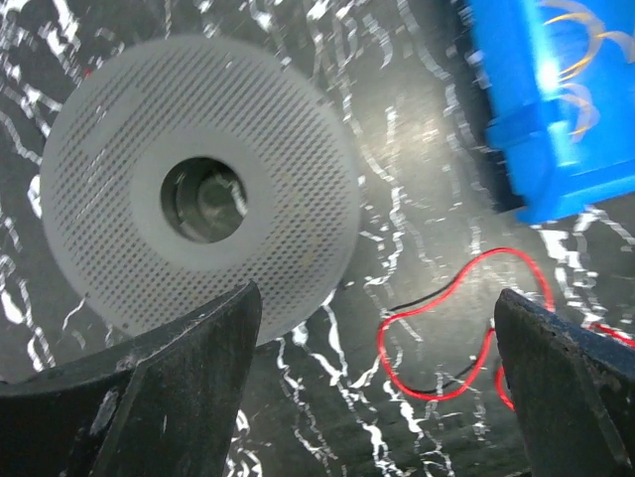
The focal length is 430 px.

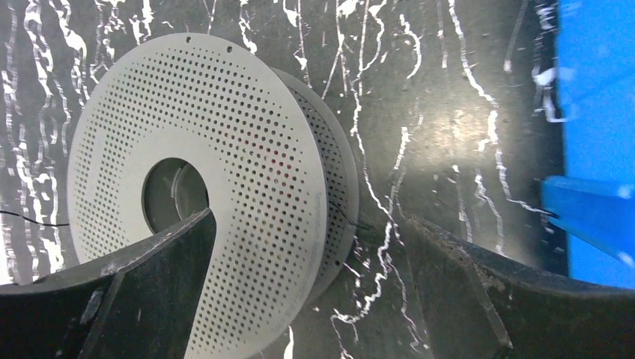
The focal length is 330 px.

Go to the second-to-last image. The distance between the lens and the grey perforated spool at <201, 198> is 33.0 cm.
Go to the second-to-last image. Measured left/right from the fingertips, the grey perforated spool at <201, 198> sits 13.6 cm to the left.
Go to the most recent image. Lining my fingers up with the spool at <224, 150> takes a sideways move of 4.5 cm to the left.
